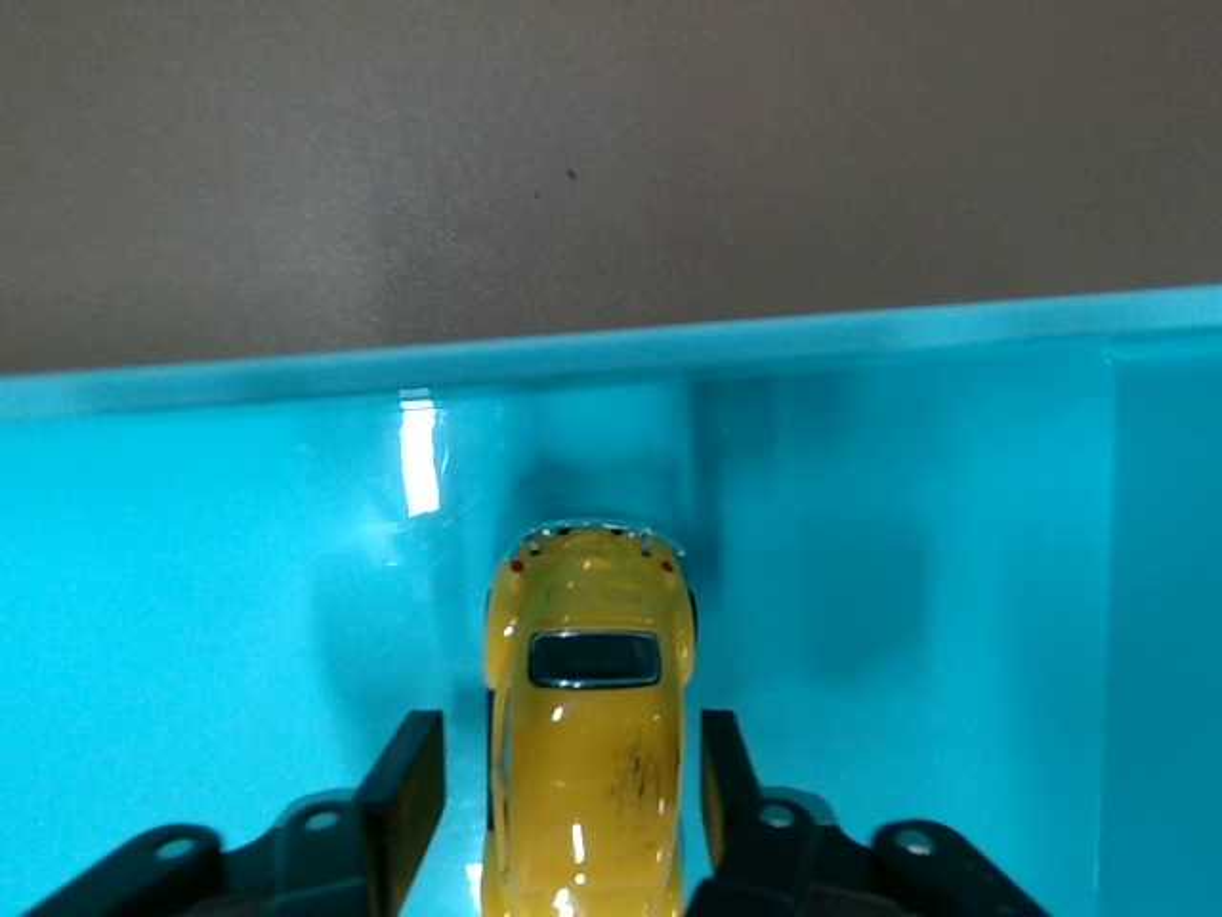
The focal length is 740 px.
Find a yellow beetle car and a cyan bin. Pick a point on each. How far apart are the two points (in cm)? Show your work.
Yellow beetle car: at (585, 734), depth: about 13.9 cm
Cyan bin: at (212, 574), depth: about 17.1 cm
Offset in the image plane: about 9.2 cm
Depth offset = 17.1 - 13.9 = 3.2 cm
Total distance = sqrt(offset in the image plane^2 + depth offset^2) = sqrt(9.2^2 + 3.2^2) = 9.7 cm
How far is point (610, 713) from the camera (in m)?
0.139
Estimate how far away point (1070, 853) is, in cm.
20.2
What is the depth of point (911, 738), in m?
0.192
